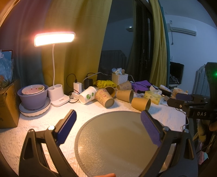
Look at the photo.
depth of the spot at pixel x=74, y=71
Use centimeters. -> Around 43.4 cm.
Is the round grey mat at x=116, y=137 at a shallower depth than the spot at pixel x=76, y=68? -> Yep.
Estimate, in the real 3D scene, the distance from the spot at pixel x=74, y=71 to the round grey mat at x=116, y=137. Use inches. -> Around 15.2 in.
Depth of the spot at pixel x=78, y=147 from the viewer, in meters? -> Around 0.170 m.
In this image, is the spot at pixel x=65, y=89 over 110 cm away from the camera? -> Nope.
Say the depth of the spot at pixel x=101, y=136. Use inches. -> Around 8.8 in.
